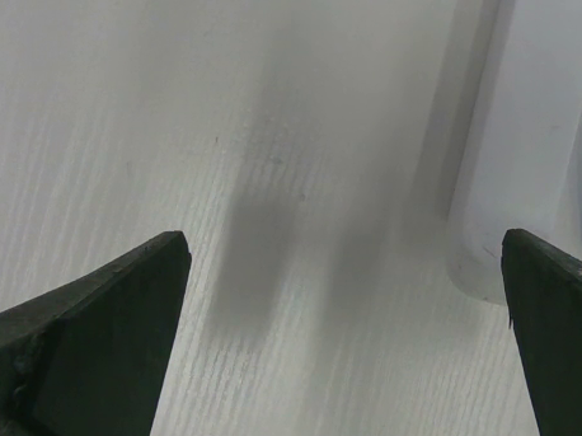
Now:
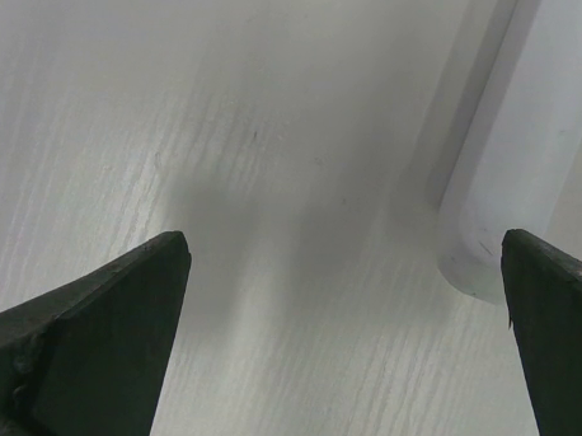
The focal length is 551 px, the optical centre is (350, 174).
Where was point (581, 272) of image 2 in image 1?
on the gripper
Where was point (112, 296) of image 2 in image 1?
on the gripper
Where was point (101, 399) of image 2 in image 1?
on the gripper
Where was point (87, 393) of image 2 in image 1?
on the gripper
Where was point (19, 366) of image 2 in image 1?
on the gripper
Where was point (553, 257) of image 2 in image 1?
on the gripper
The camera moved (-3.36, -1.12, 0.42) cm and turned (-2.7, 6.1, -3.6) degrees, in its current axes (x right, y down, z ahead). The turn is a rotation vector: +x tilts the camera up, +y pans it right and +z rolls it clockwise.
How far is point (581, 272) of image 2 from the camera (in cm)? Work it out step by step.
Match in image 1: it moves with the camera, so can't triangulate
Depth by eye ≈ 11.0 cm
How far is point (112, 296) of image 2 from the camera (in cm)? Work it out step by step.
Match in image 1: it moves with the camera, so can't triangulate
Depth by eye ≈ 9.9 cm
